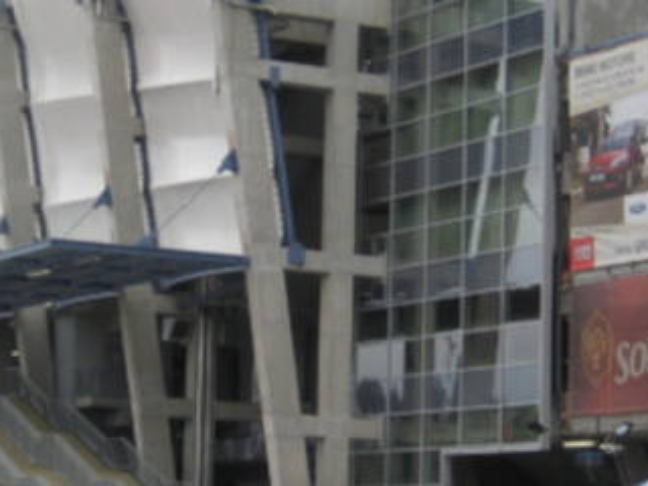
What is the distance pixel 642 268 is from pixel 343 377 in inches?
370

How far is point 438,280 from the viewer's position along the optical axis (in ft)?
182

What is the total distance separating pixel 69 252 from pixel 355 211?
796 centimetres

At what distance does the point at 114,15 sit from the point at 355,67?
6101 mm

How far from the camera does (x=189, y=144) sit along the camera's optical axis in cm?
5875

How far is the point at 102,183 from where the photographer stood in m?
61.5

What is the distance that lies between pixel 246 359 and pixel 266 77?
35.5 feet

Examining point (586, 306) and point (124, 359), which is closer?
point (586, 306)

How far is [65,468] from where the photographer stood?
5431cm

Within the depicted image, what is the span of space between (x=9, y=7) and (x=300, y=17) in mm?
9402

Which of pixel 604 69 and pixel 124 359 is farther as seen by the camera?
pixel 124 359

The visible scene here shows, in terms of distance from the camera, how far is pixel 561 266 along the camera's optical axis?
52.6m

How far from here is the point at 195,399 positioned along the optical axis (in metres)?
59.8

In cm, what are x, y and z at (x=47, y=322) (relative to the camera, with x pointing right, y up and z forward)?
(-709, -205, 6256)

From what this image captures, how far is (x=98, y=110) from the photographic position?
61.0 m

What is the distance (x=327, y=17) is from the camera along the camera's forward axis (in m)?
57.4

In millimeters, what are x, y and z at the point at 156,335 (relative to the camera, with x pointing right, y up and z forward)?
(-4105, -2264, 59880)

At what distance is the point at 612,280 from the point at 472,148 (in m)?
5.67

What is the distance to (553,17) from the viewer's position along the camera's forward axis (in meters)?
53.1

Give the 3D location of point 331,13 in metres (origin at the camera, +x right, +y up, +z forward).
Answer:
(0.17, 5.45, 57.44)
